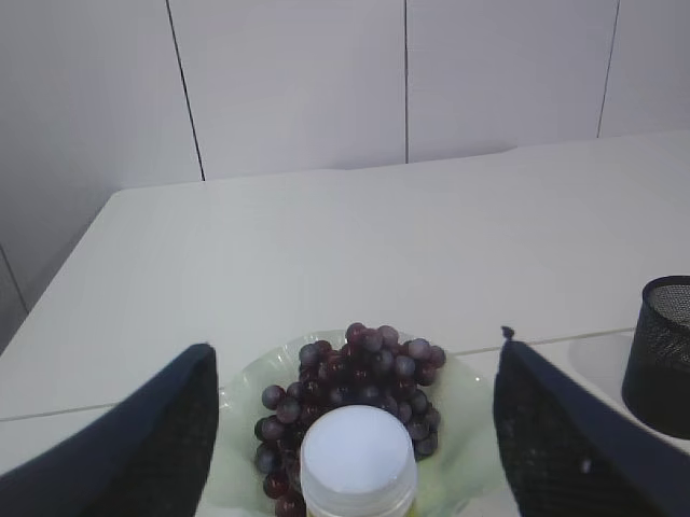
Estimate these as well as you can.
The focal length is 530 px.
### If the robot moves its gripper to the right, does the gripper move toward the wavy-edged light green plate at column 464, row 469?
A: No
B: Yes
B: Yes

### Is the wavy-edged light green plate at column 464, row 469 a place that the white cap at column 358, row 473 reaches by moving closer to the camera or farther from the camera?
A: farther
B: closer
A: farther

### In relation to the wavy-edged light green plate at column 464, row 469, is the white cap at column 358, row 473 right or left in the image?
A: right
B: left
B: left

